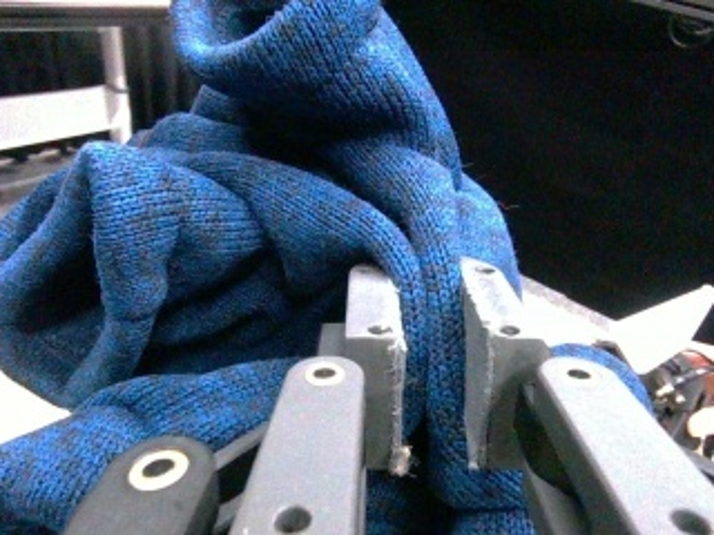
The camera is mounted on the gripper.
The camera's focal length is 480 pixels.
Operator: Compute the depth of pixel (246, 210) in camera coordinates. [cm] Roughly is fine.
Robot: 11
Operator: Distance, pixel (654, 208) to the blue sweater at pixel (242, 246)? [cm] Roughly is fine.
Robot: 132
